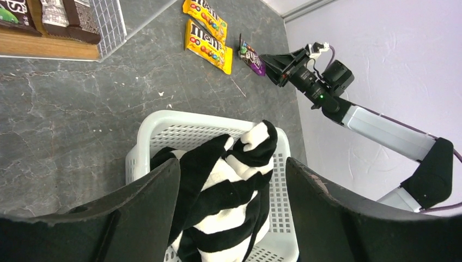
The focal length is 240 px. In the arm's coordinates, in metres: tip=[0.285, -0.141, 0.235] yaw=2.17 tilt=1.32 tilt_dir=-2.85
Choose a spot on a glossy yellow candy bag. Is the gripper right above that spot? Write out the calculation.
Glossy yellow candy bag: at (207, 47)
Where the gripper would land: (90, 182)
Error right in the image ≈ 0.159 m
Error up in the image ≈ 0.270 m
Image right, in the arm's axes = (cos(yaw), sin(yaw)) = (cos(2.17), sin(2.17)) = (-0.564, 0.826)
Image up, in the arm's axes = (-sin(yaw), cos(yaw)) = (-0.826, -0.564)
Move = error right · image right + error up · image up = 0.159 · (-0.564, 0.826) + 0.270 · (-0.826, -0.564) = (-0.313, -0.021) m
Target = tip + move = (0.285, -0.141) + (-0.313, -0.021) = (-0.028, -0.162) m
Distance to move = √((-0.313)² + (-0.021)²) = 0.314 m
Lined up (within 0.02 m)? 0.314 ≥ 0.02, so no
